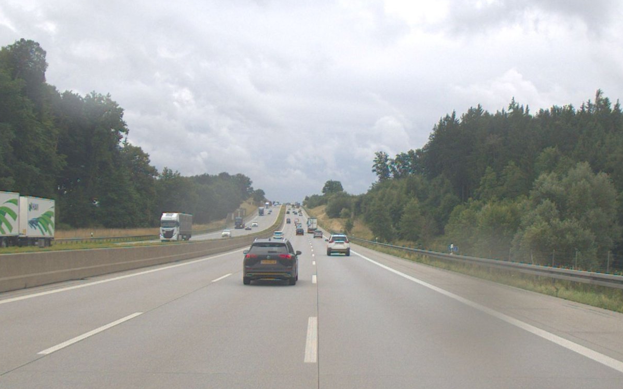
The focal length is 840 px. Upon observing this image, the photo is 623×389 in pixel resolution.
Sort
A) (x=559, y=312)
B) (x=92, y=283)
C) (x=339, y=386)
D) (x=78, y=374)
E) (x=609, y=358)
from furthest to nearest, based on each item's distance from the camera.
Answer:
(x=92, y=283) → (x=559, y=312) → (x=609, y=358) → (x=78, y=374) → (x=339, y=386)

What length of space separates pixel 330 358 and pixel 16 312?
847cm

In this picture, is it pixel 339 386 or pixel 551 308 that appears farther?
pixel 551 308

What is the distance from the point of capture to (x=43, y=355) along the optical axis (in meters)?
10.7

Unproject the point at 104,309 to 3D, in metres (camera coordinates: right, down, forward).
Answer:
(-4.28, 2.27, 17.29)

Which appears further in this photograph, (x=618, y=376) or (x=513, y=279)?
(x=513, y=279)

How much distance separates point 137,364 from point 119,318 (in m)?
6.03

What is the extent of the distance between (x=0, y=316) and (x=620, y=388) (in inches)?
459

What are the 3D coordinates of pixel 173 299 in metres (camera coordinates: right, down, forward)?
(-3.37, 2.45, 20.47)

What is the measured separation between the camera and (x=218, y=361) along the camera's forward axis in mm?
10444

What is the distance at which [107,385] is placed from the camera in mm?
8605

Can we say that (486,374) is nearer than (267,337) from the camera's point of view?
Yes

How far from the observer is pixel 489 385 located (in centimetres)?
882

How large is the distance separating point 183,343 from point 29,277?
14.3m

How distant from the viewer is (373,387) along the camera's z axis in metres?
8.56

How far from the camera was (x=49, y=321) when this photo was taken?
14.9m

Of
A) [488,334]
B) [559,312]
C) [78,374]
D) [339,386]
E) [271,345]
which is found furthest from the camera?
[559,312]

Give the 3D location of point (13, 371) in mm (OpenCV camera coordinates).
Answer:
(-3375, 1909, 9466)

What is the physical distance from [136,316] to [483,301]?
29.2 feet

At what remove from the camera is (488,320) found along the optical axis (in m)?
16.0

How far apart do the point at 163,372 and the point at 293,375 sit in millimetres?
1464

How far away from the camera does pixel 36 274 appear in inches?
1002

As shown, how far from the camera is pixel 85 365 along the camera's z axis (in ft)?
32.7
